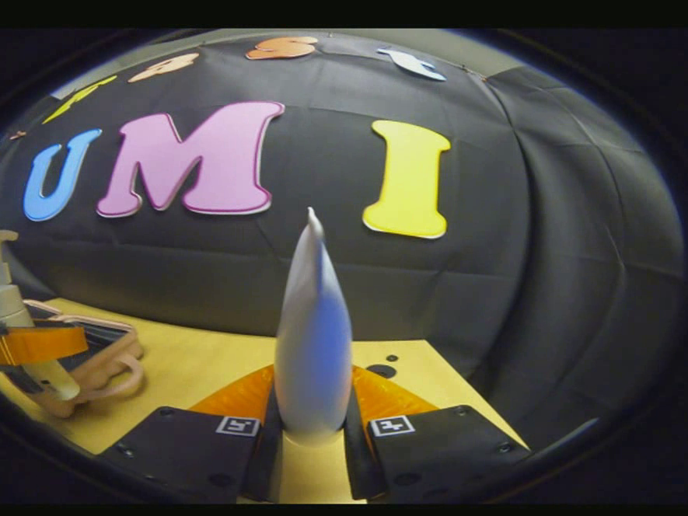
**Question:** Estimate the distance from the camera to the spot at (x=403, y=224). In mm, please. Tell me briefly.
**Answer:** About 418 mm.

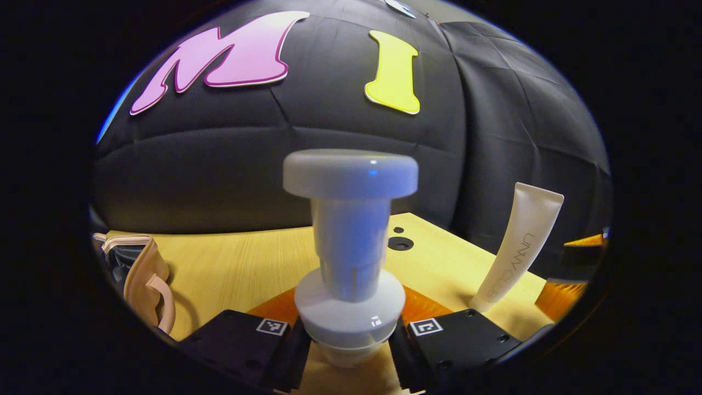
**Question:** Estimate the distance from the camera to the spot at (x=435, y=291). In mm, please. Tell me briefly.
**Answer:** About 202 mm.

